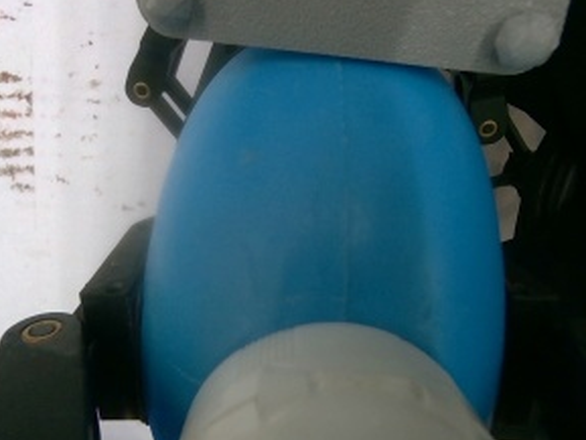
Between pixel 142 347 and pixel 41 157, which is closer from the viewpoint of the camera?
pixel 142 347

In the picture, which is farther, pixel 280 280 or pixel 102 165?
pixel 102 165

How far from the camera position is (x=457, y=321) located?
0.234 ft

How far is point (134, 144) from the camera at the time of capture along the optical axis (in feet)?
0.878

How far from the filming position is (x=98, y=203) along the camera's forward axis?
274mm

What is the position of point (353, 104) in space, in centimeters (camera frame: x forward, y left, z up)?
(7.6, -1.0, 2.0)

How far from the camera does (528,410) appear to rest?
0.268 ft

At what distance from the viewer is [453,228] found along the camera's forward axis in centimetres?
7.3

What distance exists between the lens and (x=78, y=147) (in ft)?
0.869

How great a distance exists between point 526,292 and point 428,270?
2.4cm

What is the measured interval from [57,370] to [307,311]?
3.8 centimetres

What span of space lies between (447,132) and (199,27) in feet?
0.150

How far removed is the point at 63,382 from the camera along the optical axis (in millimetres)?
58

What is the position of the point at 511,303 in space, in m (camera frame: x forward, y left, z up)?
(0.082, -0.039, -0.015)

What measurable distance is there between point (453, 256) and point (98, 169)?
0.818 feet

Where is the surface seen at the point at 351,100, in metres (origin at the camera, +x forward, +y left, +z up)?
(0.076, -0.010, 0.020)

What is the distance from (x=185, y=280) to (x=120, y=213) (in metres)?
0.225

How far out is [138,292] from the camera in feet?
0.263

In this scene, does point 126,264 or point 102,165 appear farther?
point 102,165

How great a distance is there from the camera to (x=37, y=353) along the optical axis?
0.063m

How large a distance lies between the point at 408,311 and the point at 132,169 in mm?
238
